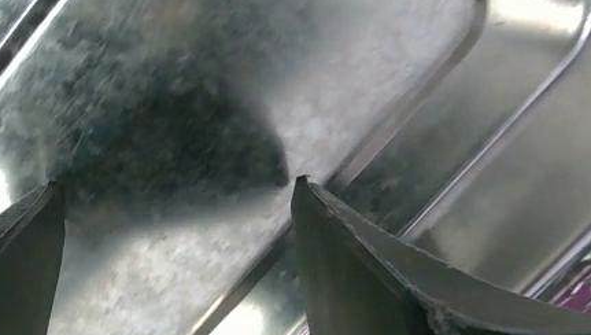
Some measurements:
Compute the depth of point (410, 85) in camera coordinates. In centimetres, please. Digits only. 16.7
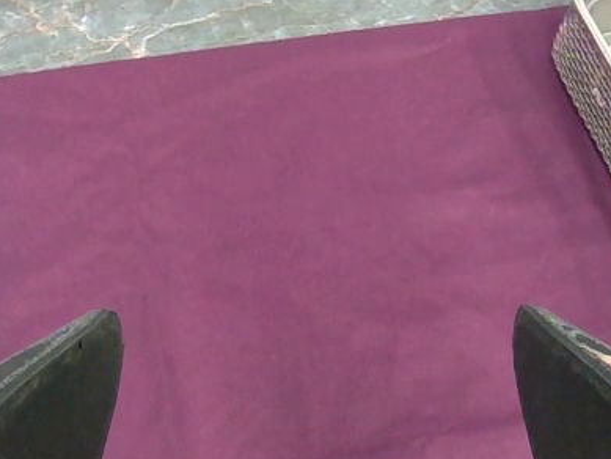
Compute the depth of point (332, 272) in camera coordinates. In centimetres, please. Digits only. 43.5
